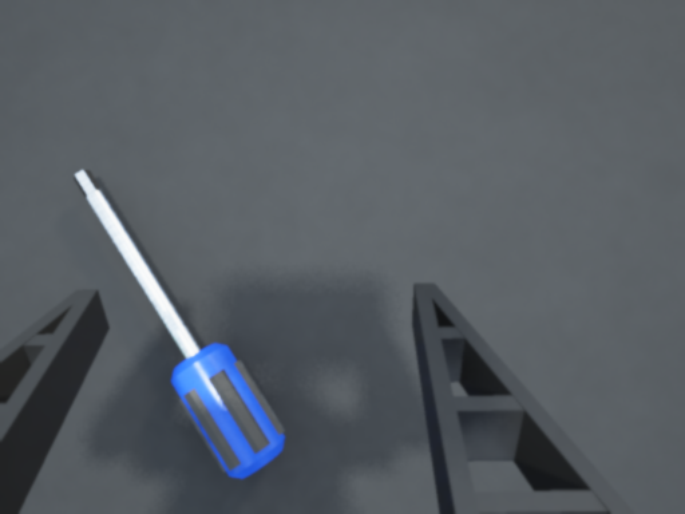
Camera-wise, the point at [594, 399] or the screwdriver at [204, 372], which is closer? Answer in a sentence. Between the point at [594, 399] and the screwdriver at [204, 372], the one closer to the camera is the screwdriver at [204, 372].
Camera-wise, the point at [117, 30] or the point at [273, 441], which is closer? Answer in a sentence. Between the point at [117, 30] and the point at [273, 441], the one closer to the camera is the point at [273, 441].
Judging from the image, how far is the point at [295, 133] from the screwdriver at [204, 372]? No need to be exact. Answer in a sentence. The straight-line distance between the point at [295, 133] and the screwdriver at [204, 372] is 10 cm.
